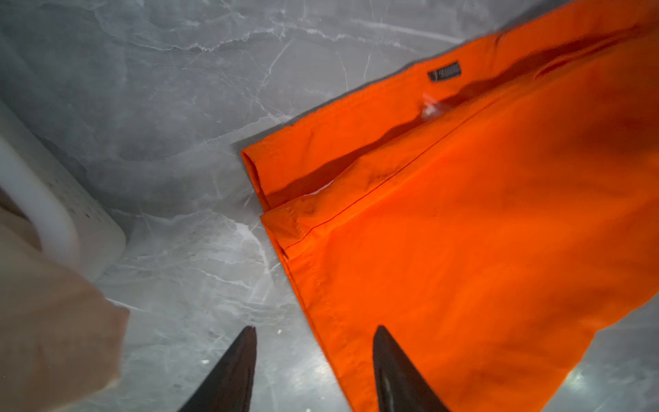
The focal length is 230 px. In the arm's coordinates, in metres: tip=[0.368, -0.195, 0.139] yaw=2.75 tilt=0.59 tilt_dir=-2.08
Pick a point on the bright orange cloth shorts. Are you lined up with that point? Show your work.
Bright orange cloth shorts: at (467, 228)
Spot straight below the gripper: (303, 283)
Error right in the picture ≈ 0.162 m
Error up in the picture ≈ 0.047 m
Picture right, in the arm's axes = (cos(yaw), sin(yaw)) = (cos(2.75), sin(2.75)) = (-0.924, 0.382)
Picture up, in the arm's axes = (-sin(yaw), cos(yaw)) = (-0.382, -0.924)
Move = error right × picture right + error up × picture up = 0.162 × (-0.924, 0.382) + 0.047 × (-0.382, -0.924) = (-0.168, 0.018) m
Goal = tip + move = (0.368, -0.195) + (-0.168, 0.018) = (0.200, -0.177) m
Length of the move = √((-0.168)² + 0.018²) = 0.169 m
Lined up (within 0.02 m)? 0.169 ≥ 0.02, so no
